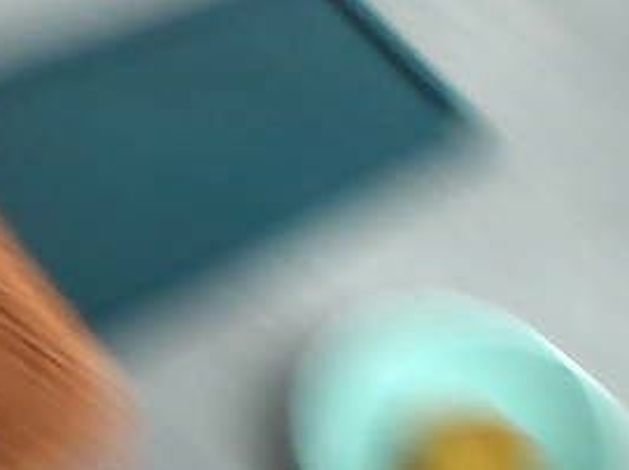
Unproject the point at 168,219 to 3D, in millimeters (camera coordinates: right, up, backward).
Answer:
(-63, 6, -462)

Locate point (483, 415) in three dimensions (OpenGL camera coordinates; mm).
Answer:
(68, -73, -423)

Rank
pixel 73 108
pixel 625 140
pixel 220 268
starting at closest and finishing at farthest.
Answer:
pixel 220 268 → pixel 73 108 → pixel 625 140

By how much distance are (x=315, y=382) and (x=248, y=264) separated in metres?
0.062

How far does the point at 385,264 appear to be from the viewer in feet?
1.579

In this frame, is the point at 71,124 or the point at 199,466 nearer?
the point at 199,466

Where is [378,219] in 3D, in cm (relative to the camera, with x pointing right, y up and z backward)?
(3.0, 0.7, -49.6)

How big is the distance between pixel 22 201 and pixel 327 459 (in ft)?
0.563

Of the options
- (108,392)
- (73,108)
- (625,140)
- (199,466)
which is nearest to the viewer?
(108,392)

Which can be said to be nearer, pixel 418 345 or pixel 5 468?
pixel 5 468

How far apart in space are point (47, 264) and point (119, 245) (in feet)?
0.103

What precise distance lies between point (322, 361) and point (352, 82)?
0.167 m

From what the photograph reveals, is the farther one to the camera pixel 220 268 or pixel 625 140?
pixel 625 140

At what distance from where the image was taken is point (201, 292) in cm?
44.5

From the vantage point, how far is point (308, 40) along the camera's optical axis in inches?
21.83

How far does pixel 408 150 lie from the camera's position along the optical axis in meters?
0.525

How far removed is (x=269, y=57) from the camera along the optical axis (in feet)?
1.771

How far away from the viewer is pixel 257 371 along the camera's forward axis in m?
0.431

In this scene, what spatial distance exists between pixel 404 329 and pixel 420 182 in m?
0.137

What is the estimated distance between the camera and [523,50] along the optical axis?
0.597 meters

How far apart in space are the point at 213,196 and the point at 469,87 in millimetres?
167

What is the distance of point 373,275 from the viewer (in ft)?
1.559

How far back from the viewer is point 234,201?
478mm
